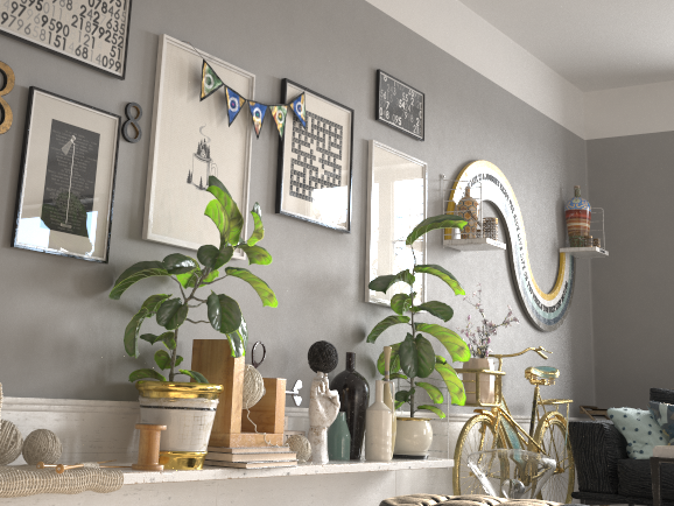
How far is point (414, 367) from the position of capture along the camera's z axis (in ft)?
15.9

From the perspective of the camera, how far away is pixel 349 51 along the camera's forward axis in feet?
16.5

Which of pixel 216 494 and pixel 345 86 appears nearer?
pixel 216 494

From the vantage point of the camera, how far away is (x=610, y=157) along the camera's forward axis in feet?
25.5

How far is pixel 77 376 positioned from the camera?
3.48 meters

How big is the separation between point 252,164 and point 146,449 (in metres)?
1.39

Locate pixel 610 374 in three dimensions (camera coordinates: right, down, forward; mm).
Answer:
(1927, 842, 7576)

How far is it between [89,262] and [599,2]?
386 cm

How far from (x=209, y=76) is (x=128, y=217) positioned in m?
0.69

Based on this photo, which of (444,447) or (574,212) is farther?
(574,212)

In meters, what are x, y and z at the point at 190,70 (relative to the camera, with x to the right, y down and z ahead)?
(-0.57, -0.71, 3.98)

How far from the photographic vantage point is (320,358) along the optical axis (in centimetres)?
437

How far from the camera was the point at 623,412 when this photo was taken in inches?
236

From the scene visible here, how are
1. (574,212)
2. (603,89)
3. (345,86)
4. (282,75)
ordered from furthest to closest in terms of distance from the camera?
(603,89)
(574,212)
(345,86)
(282,75)

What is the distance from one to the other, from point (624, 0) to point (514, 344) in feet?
7.17

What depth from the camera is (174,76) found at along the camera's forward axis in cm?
389

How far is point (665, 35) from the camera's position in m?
6.64

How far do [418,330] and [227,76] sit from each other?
5.32 ft

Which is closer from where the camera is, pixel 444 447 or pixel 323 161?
pixel 323 161

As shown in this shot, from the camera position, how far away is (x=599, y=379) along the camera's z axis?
7614 mm

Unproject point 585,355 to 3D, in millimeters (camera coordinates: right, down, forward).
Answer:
(1756, 705, 7556)

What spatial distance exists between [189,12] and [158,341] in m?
1.35

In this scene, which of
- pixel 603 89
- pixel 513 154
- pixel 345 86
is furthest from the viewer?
pixel 603 89
